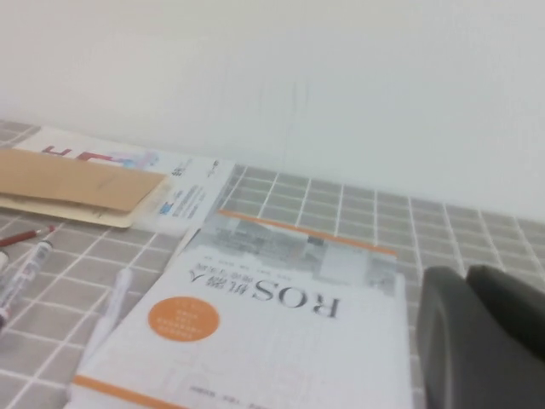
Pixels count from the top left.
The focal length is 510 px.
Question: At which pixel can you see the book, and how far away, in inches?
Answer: (256,342), 14.3 inches

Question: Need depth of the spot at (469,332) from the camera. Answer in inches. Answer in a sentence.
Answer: Along the camera's viewing axis, the spot at (469,332) is 2.8 inches out.

